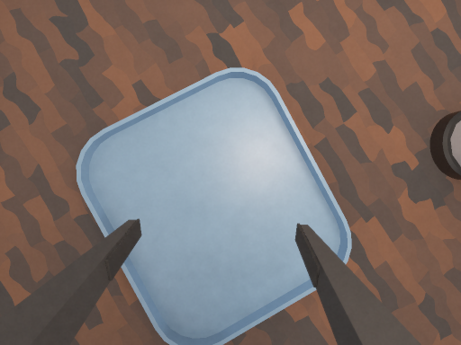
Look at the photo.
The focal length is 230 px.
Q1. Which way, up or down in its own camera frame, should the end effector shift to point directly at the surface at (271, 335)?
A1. down

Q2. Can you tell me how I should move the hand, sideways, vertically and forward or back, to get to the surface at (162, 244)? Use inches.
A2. left: 2.9 inches, down: 3.5 inches, forward: 3.9 inches

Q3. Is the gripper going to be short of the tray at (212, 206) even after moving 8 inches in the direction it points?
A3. nope

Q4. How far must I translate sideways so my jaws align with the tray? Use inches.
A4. left: 0.7 inches

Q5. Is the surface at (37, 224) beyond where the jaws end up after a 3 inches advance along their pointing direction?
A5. yep

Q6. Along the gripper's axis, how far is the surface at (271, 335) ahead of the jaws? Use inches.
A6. 2.9 inches

